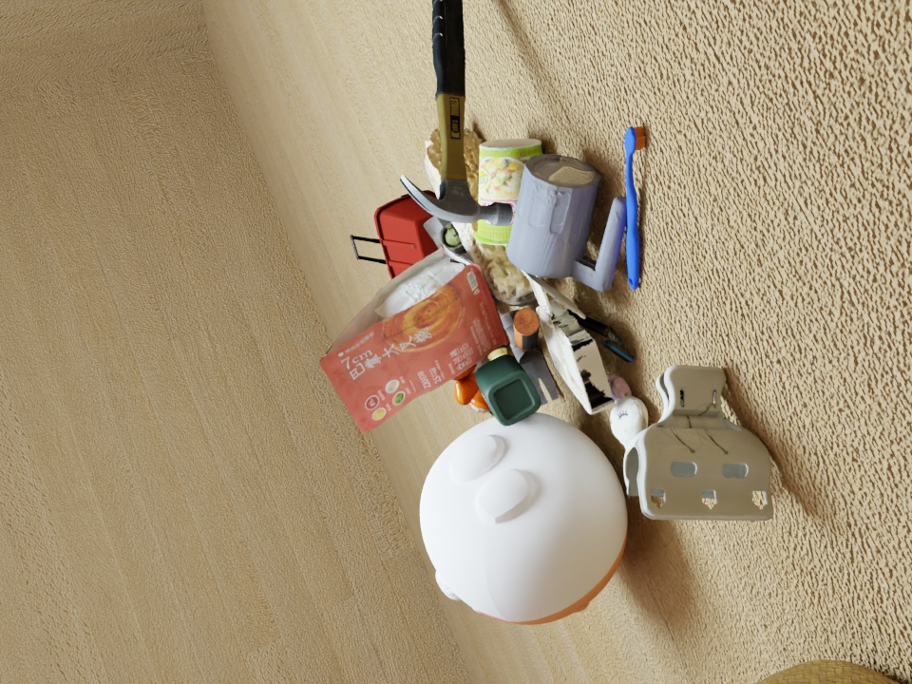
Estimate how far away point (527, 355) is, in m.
1.06
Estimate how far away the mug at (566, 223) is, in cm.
89.8
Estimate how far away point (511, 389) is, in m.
1.09
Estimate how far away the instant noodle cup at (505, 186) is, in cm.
100.1
